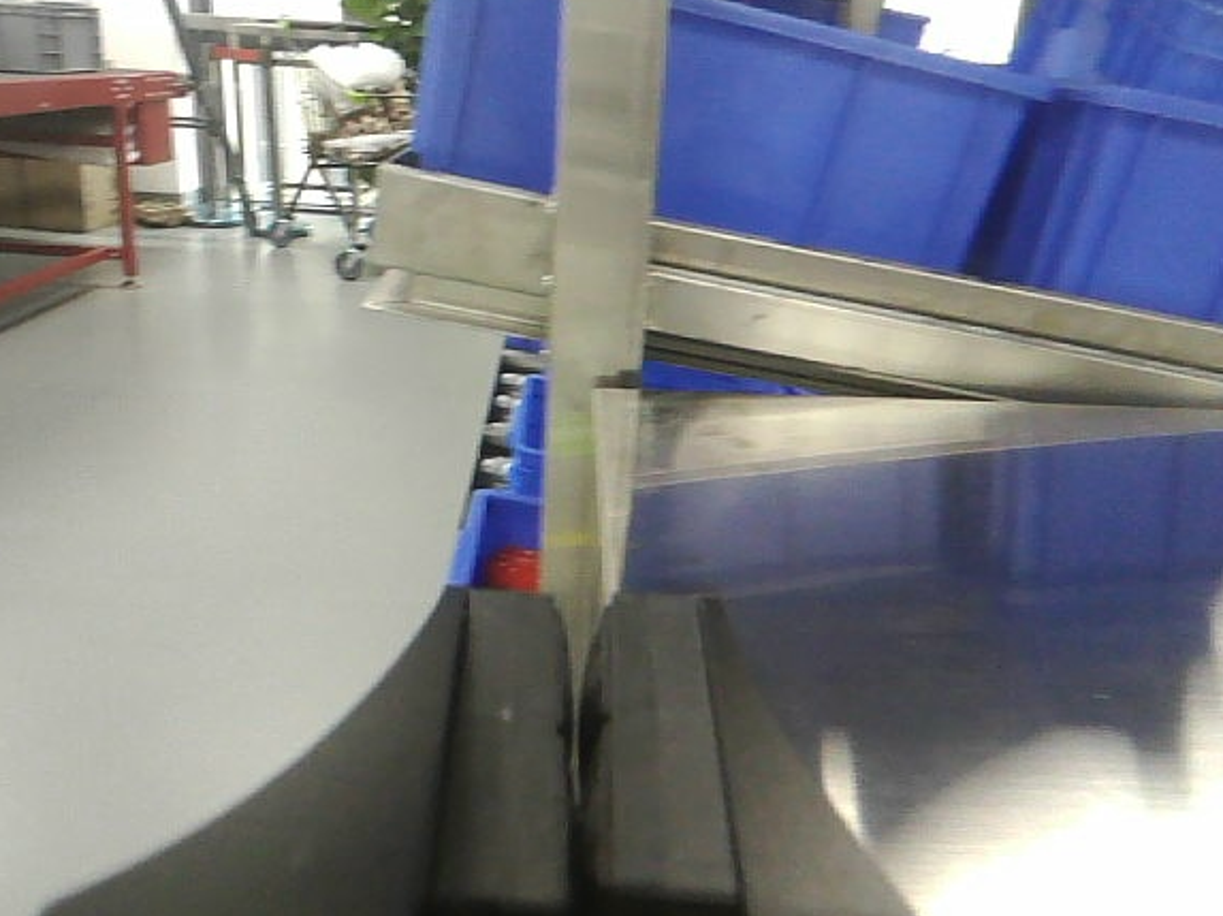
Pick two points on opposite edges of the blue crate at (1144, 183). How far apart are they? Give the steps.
Real span ≈ 14.3 cm
Edges: (1121, 301), (1163, 94)
Apparent span = √((1163 − 1121)² + (301 − 94)²) = 211 px
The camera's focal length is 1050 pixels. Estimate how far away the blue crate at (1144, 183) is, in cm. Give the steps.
Depth = focal length × real span ÷ apparent span = 1050 × 14.3 ÷ 211 = 71.2 cm
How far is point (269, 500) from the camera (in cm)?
216.3
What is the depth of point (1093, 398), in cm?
72.3
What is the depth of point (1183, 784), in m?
0.323
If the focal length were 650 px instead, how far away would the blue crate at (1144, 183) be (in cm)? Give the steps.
Depth = focal length × real span ÷ apparent span = 650 × 14.3 ÷ 211 = 44.1 cm
